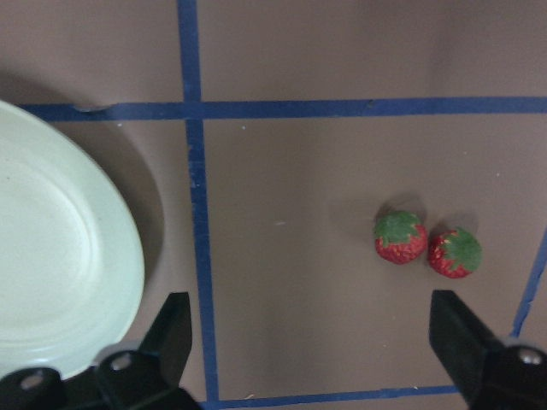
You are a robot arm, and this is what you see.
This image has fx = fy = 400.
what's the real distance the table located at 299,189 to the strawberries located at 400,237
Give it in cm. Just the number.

6.6

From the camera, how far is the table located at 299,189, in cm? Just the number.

24.6

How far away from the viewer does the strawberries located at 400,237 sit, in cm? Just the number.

23.7

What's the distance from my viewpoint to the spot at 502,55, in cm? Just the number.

22.1

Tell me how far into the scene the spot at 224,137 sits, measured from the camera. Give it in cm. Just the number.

22.9

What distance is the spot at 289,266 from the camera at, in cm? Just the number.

27.0

